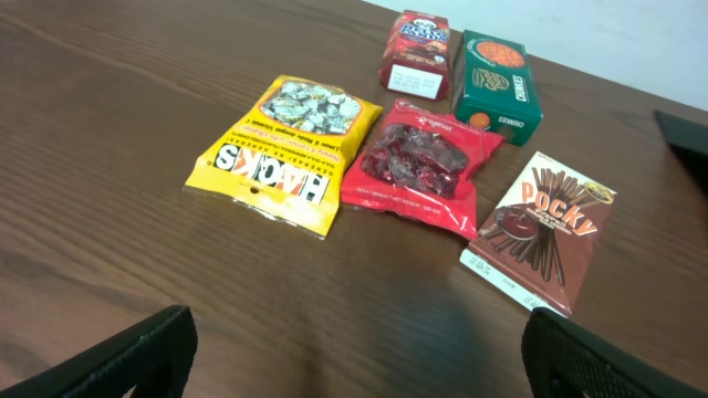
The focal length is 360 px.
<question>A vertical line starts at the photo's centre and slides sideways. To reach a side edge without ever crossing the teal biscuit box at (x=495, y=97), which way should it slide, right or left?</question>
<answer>left</answer>
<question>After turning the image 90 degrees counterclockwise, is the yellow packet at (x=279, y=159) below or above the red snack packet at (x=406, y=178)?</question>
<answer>below</answer>
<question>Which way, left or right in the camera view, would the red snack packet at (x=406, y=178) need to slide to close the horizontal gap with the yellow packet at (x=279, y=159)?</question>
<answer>left</answer>
